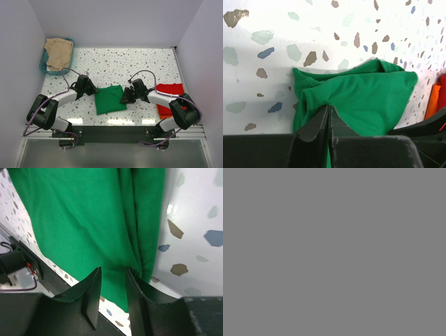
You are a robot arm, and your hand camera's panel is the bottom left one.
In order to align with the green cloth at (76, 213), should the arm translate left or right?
left
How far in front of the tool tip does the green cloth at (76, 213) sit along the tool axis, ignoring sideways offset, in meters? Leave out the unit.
0.049
